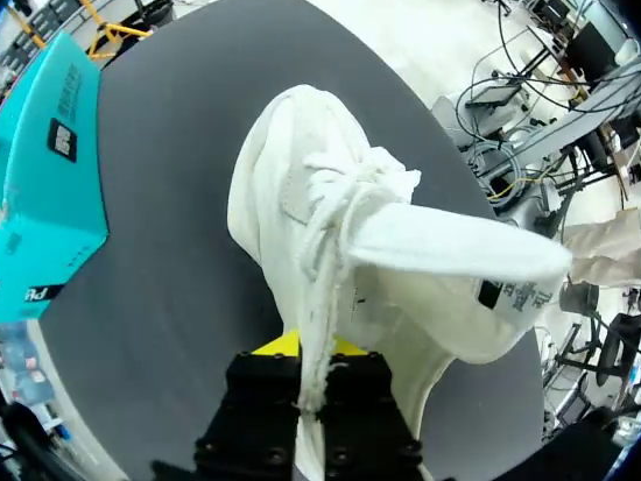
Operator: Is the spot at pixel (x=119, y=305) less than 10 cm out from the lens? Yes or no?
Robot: no
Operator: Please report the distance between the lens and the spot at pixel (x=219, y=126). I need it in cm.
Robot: around 23.5 cm
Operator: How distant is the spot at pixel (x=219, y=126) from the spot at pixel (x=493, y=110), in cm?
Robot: around 102.7 cm
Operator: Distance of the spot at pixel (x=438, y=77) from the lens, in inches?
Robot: around 43.6 in
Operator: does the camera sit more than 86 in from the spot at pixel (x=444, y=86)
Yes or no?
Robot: no
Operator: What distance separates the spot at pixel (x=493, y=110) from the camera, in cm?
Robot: around 70.6 cm
